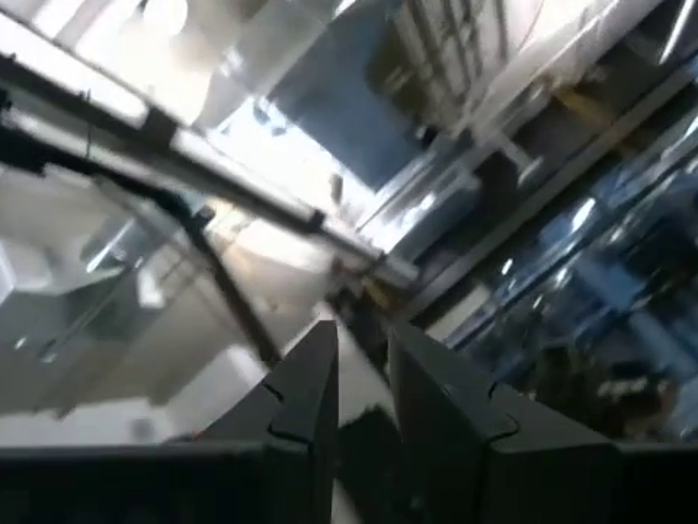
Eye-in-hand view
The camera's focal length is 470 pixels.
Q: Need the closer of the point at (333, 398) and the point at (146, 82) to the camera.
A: The point at (333, 398).
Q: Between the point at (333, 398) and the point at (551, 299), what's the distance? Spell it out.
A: Four hundred thirty-four centimetres.
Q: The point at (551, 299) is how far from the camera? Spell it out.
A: Four hundred five centimetres.
